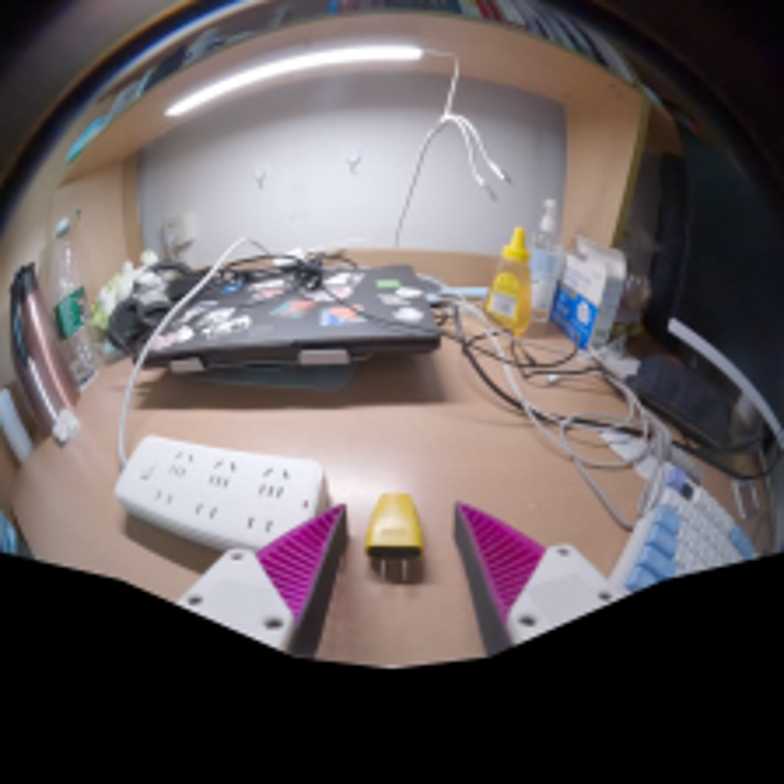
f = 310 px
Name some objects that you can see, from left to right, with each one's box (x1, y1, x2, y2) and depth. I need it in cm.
white power strip: [116, 438, 326, 550], 16.5 cm
black laptop with stickers: [147, 266, 441, 371], 30.6 cm
white power strip: [178, 550, 294, 651], 7.1 cm
yellow power plug: [364, 494, 424, 581], 15.7 cm
white cable: [396, 49, 511, 248], 47.2 cm
yellow glue bottle: [483, 228, 532, 336], 37.5 cm
clear plastic bottle: [528, 200, 564, 322], 38.4 cm
blue and white box: [550, 238, 626, 350], 33.5 cm

